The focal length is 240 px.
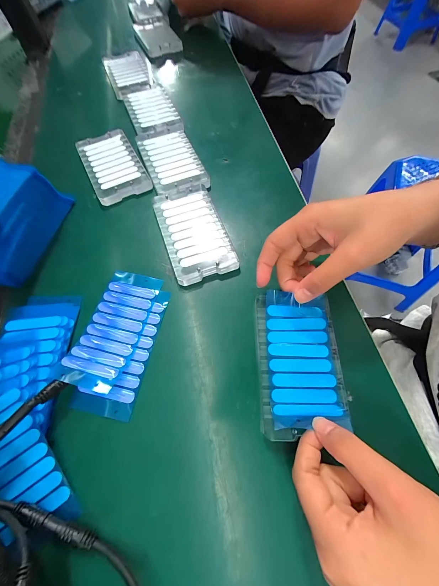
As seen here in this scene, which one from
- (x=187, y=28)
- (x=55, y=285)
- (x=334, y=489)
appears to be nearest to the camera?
(x=334, y=489)

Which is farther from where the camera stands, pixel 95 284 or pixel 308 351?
pixel 95 284

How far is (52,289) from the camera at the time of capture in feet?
0.84

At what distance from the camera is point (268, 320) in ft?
0.74

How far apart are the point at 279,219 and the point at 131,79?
35.7 centimetres

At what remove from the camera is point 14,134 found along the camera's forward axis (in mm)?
370

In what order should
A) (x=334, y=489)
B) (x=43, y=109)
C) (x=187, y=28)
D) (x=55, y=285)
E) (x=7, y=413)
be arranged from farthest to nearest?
(x=187, y=28) > (x=43, y=109) > (x=55, y=285) > (x=7, y=413) > (x=334, y=489)

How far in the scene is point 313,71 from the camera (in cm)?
54.7

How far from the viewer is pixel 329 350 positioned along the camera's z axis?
0.21 meters

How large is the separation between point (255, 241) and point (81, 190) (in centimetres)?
23.3

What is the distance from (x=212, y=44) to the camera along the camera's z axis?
1.609ft

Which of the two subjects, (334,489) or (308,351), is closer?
(334,489)

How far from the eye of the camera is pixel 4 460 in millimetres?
184

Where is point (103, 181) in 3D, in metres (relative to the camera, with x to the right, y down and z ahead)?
(-0.146, -0.140, 0.307)

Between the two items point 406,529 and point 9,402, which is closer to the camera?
point 406,529

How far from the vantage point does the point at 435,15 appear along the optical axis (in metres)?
1.60

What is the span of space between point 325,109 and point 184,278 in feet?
2.04

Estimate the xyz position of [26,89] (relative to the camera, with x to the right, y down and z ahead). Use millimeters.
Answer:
(-334, -352, 422)

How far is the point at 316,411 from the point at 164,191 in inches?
11.07

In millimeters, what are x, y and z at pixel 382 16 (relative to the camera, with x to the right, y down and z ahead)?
(1121, -1900, 1678)

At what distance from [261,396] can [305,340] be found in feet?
0.20

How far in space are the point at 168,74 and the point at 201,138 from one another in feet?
0.64

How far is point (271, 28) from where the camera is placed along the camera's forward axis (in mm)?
480
